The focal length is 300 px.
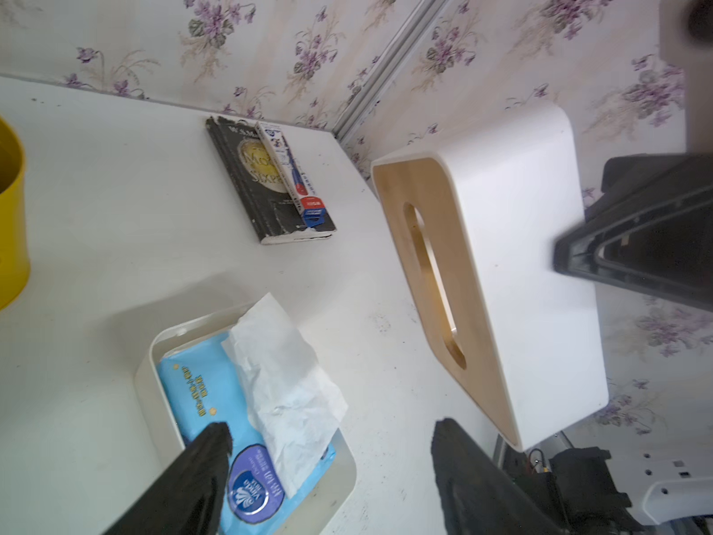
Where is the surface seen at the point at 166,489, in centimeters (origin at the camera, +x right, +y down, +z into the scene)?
(-4.2, 4.6, 6.4)

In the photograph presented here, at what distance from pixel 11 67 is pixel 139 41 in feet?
0.456

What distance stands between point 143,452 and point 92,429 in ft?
0.130

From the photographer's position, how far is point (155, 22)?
1.206 feet

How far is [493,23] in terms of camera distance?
629mm

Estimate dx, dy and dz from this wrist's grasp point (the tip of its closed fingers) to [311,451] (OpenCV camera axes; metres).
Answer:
(-0.030, 0.090, 0.145)

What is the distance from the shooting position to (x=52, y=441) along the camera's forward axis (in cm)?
18.9

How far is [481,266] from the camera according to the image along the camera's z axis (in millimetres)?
131

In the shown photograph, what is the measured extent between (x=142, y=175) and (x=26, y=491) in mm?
291

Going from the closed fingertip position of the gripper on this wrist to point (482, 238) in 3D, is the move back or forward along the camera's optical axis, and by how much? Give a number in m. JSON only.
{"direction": "forward", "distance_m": 0.032}

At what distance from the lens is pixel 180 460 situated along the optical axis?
0.238ft

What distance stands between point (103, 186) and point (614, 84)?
31.97 inches

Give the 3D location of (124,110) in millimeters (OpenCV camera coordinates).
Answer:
(-304, -192, 367)

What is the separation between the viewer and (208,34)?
42.5cm

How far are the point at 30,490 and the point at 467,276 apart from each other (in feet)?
0.938

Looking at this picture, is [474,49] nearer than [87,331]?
No

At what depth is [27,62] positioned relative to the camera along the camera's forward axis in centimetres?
30.4

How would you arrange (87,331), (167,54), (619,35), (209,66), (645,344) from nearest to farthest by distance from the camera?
(87,331) → (167,54) → (209,66) → (619,35) → (645,344)

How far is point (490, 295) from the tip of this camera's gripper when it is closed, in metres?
0.087

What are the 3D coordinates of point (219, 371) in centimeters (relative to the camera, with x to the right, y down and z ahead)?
(-10.7, 7.6, 22.8)

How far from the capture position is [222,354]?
0.235 m

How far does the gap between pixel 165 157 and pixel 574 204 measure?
434 millimetres

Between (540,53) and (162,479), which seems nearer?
(162,479)

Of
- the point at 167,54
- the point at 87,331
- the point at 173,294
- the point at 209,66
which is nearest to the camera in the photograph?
the point at 87,331

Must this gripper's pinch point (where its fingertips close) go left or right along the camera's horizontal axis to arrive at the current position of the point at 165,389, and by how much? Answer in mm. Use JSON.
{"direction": "left", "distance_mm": 130}

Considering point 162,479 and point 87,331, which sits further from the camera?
point 87,331

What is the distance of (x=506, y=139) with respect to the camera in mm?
120
